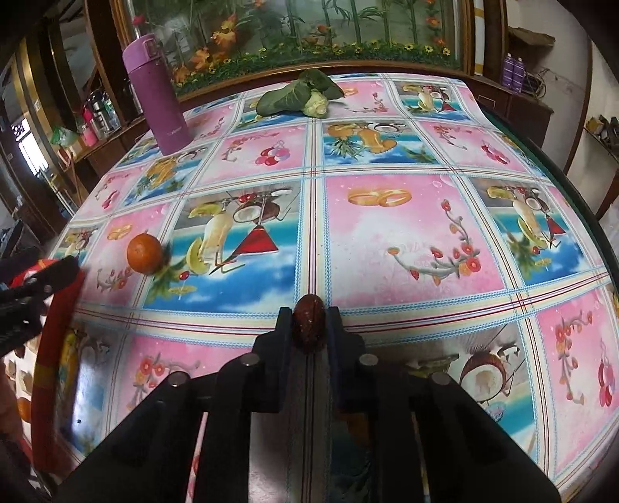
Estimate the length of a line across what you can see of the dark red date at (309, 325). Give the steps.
Physical span ≈ 3.2 cm
Opposite edges: (309, 293), (309, 352)
Span in pixels = 352 - 293 = 59 px
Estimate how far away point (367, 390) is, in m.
0.066
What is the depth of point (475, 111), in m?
0.308
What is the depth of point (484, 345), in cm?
10.4
